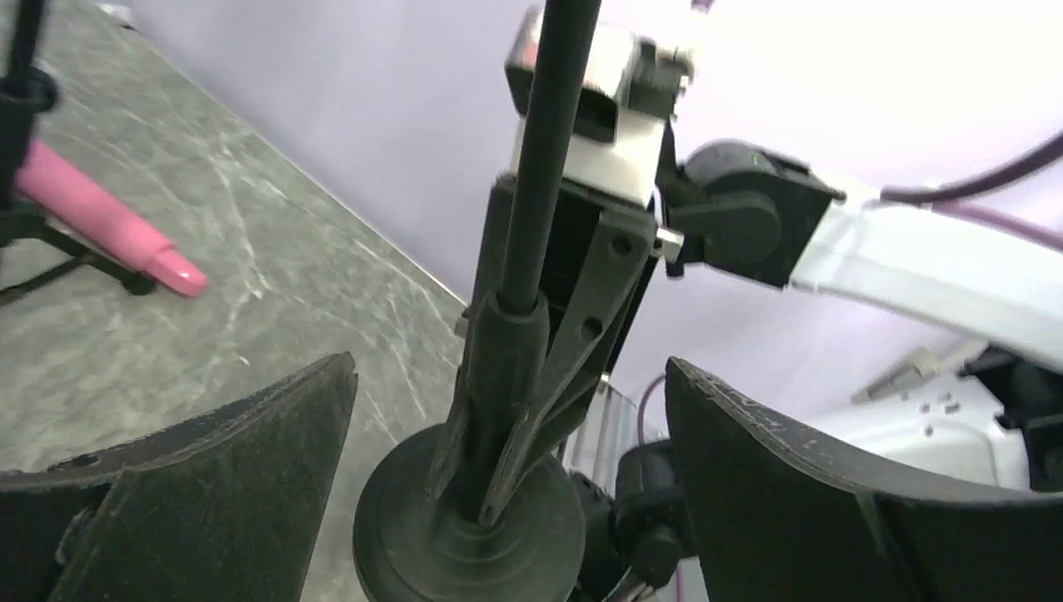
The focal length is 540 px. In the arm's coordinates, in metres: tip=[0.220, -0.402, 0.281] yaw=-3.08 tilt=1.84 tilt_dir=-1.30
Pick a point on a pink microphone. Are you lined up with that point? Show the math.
Pink microphone: at (53, 182)
Going straight down, the gripper lands: below the picture
Gap right in the picture ≈ -0.250 m
Gap up in the picture ≈ 0.242 m
Picture right, in the arm's axes = (cos(yaw), sin(yaw)) = (cos(-3.08), sin(-3.08)) = (-0.998, -0.062)
Picture up, in the arm's axes = (-sin(yaw), cos(yaw)) = (0.062, -0.998)
Move = gap right * picture right + gap up * picture up = -0.250 * (-0.998, -0.062) + 0.242 * (0.062, -0.998) = (0.265, -0.226) m
Goal = tip + move = (0.220, -0.402) + (0.265, -0.226) = (0.485, -0.628) m
Length of the move = sqrt(0.265^2 + (-0.226)^2) = 0.348 m
Lined up (within 0.02 m)? 0.348 >= 0.02, so no
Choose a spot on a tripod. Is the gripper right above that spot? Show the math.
Tripod: at (28, 87)
Going straight down, the gripper lands: below the picture
Gap right in the picture ≈ -0.207 m
Gap up in the picture ≈ 0.133 m
Picture right, in the arm's axes = (cos(yaw), sin(yaw)) = (cos(-3.08), sin(-3.08)) = (-0.998, -0.062)
Picture up, in the arm's axes = (-sin(yaw), cos(yaw)) = (0.062, -0.998)
Move = gap right * picture right + gap up * picture up = -0.207 * (-0.998, -0.062) + 0.133 * (0.062, -0.998) = (0.215, -0.120) m
Goal = tip + move = (0.220, -0.402) + (0.215, -0.120) = (0.435, -0.522) m
Length of the move = sqrt(0.215^2 + (-0.120)^2) = 0.246 m
Lined up (within 0.02 m)? 0.246 >= 0.02, so no
